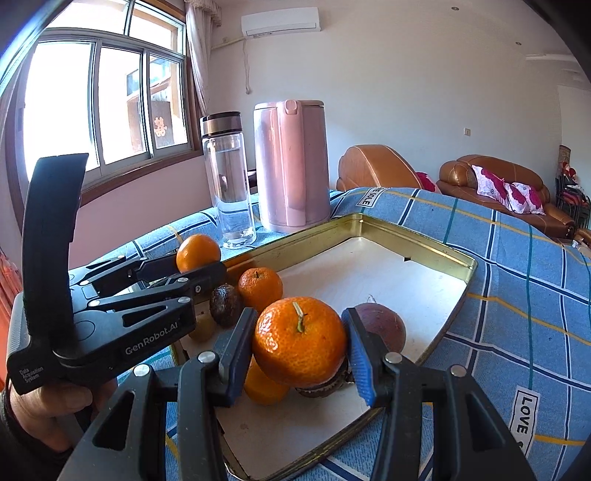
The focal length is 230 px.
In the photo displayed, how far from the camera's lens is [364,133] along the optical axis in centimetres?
207.2

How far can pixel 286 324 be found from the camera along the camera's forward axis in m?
0.093

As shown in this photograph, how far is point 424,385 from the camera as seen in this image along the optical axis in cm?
6.1

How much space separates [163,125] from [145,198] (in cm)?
75.3

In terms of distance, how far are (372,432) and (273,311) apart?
0.381 ft

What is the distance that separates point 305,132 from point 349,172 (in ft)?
4.723

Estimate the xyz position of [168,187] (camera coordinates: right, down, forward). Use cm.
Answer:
(-95.9, -50.3, 143.4)

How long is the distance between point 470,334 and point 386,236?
6.87 inches

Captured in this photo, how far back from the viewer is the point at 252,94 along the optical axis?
1.923 metres

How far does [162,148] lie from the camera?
138.6cm

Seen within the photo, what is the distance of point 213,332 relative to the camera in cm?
19.4

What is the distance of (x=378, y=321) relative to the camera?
14.3cm

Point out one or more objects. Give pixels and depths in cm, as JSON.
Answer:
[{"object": "dark wrinkled fruit", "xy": [321, 391], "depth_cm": 12.8}, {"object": "stemmed orange mandarin", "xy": [300, 342], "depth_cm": 8.9}]

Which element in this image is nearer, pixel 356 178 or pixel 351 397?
pixel 351 397

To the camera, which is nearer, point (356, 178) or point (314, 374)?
point (314, 374)

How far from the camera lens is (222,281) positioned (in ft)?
0.572

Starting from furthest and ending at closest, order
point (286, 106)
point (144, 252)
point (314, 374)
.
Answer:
1. point (144, 252)
2. point (286, 106)
3. point (314, 374)

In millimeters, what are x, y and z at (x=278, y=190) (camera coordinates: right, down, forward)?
(-33, -105, 360)
